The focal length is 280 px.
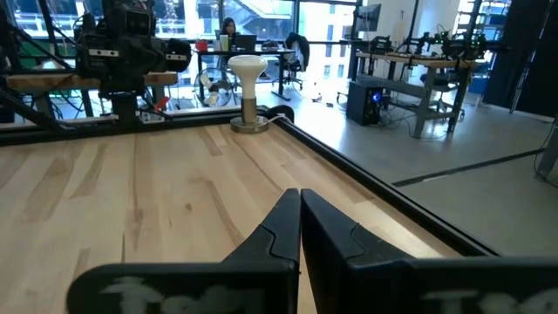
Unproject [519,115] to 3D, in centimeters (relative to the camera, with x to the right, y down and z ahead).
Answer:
(352.4, -56.1, 409.1)

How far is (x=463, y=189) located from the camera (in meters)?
2.148

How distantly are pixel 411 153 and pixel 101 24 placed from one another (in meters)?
2.806

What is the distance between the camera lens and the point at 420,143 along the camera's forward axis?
3037 mm

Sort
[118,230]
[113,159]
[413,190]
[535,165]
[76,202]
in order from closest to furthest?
[118,230] → [76,202] → [113,159] → [413,190] → [535,165]

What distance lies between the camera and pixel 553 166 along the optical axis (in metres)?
2.328

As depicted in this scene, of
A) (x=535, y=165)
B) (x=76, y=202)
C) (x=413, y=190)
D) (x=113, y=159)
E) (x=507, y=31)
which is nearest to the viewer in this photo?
(x=76, y=202)

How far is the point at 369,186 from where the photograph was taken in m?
0.465

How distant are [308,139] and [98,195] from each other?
1.350 ft

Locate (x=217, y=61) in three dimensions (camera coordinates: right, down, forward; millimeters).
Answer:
(-862, -1335, 4086)

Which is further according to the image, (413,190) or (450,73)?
(450,73)

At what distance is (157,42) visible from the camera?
52.8 centimetres

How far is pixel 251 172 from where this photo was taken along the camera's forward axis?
513mm

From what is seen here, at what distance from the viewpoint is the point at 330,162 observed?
555 mm

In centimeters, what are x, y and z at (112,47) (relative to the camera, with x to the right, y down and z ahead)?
(-28.4, -18.4, 48.6)

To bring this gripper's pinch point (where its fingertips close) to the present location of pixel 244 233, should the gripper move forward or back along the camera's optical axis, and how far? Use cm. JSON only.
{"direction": "forward", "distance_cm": 24.7}

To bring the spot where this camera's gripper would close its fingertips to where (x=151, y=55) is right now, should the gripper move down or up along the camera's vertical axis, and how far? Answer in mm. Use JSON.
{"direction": "up", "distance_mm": 193}

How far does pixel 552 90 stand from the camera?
3713mm

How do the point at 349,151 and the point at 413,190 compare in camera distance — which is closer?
the point at 413,190

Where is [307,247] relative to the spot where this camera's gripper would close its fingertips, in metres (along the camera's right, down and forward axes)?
(-0.001, 0.012, -0.017)

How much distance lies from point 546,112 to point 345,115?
8.833 feet

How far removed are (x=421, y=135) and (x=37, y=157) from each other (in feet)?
11.379

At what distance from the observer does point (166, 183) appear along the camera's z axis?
1.527 feet

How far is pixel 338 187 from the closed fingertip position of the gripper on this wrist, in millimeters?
369

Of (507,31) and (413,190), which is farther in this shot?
(507,31)

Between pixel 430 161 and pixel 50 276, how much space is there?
2850 millimetres

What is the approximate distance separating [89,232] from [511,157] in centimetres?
345.6
